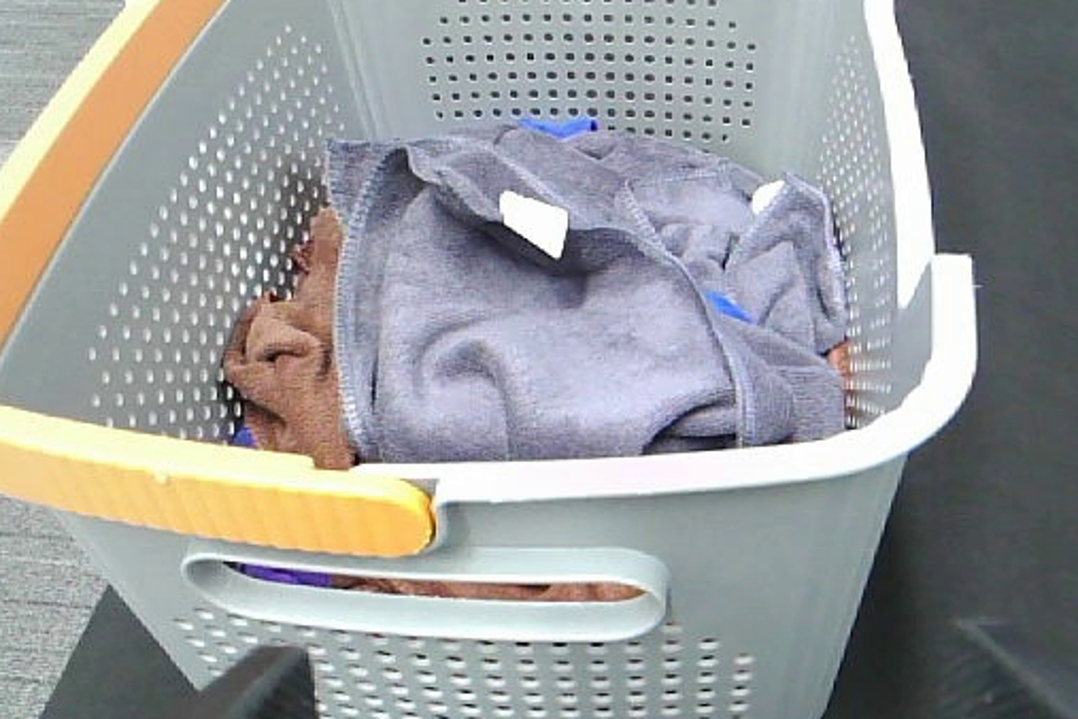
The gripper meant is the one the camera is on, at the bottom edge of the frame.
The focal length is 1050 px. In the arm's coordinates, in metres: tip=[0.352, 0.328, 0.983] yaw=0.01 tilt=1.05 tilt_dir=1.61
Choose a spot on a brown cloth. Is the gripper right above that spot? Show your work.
Brown cloth: pixel (283, 360)
Going straight down, the gripper lands: below the image
Offset right in the image ≈ -0.135 m
Offset up in the image ≈ 0.227 m
Image right, in the arm's axes = (cos(yaw), sin(yaw)) = (cos(0.01), sin(0.01)) = (1.000, 0.010)
Image up, in the arm's axes = (-sin(yaw), cos(yaw)) = (-0.010, 1.000)
Move = offset right × image right + offset up × image up = -0.135 × (1.000, 0.010) + 0.227 × (-0.010, 1.000) = (-0.137, 0.226) m
Goal = tip + move = (0.352, 0.328) + (-0.137, 0.226) = (0.215, 0.554) m
Distance to move = √((-0.137)² + 0.226²) = 0.264 m
Lined up (within 0.02 m)? 0.264 ≥ 0.02, so no
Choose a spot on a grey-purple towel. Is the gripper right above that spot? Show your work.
Grey-purple towel: pixel (560, 320)
Going straight down, the gripper lands: below the image
Offset right in the image ≈ -0.028 m
Offset up in the image ≈ 0.254 m
Image right, in the arm's axes = (cos(yaw), sin(yaw)) = (cos(0.01), sin(0.01)) = (1.000, 0.010)
Image up, in the arm's axes = (-sin(yaw), cos(yaw)) = (-0.010, 1.000)
Move = offset right × image right + offset up × image up = -0.028 × (1.000, 0.010) + 0.254 × (-0.010, 1.000) = (-0.031, 0.254) m
Goal = tip + move = (0.352, 0.328) + (-0.031, 0.254) = (0.321, 0.582) m
Distance to move = √((-0.031)² + 0.254²) = 0.256 m
Lined up (within 0.02 m)? 0.256 ≥ 0.02, so no
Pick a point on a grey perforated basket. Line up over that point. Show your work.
Grey perforated basket: pixel (581, 673)
Going straight down, the gripper lands: below the image
Offset right in the image ≈ -0.014 m
Offset up in the image ≈ 0.084 m
Image right, in the arm's axes = (cos(yaw), sin(yaw)) = (cos(0.01), sin(0.01)) = (1.000, 0.010)
Image up, in the arm's axes = (-sin(yaw), cos(yaw)) = (-0.010, 1.000)
Move = offset right × image right + offset up × image up = -0.014 × (1.000, 0.010) + 0.084 × (-0.010, 1.000) = (-0.015, 0.084) m
Goal = tip + move = (0.352, 0.328) + (-0.015, 0.084) = (0.337, 0.412) m
Distance to move = √((-0.015)² + 0.084²) = 0.085 m
Lined up to begin with (within 0.02 m)? 0.085 ≥ 0.02, so no
